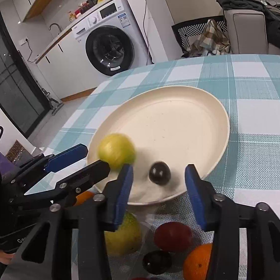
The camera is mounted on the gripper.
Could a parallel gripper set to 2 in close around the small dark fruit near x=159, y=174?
yes
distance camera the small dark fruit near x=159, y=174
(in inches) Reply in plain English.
From the lens, the small dark fruit near x=159, y=174 is about 5.7 in away.
